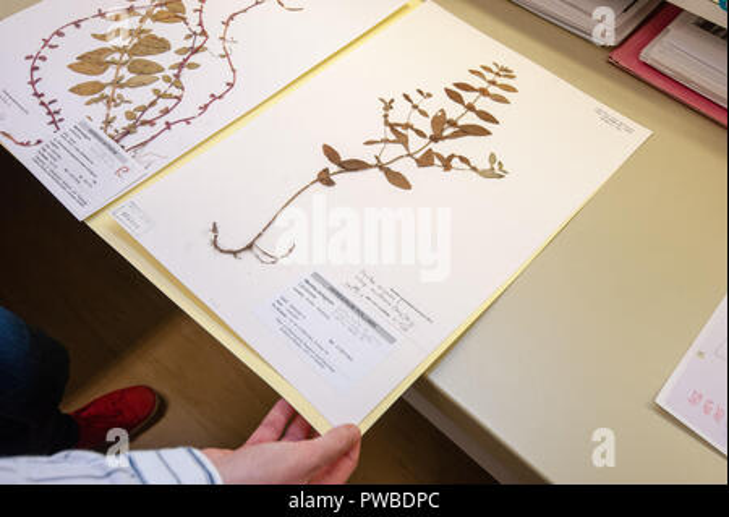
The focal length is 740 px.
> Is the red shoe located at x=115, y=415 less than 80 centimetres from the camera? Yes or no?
no
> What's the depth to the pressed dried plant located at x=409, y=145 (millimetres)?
The pressed dried plant located at x=409, y=145 sits about 737 millimetres away.
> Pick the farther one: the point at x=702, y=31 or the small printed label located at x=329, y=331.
The farther one is the point at x=702, y=31.
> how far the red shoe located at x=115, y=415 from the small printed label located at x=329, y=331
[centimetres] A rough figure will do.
Close to 62 centimetres.
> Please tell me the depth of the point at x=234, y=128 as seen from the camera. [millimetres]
749 millimetres from the camera.
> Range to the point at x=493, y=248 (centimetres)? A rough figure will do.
The depth is 68 centimetres.
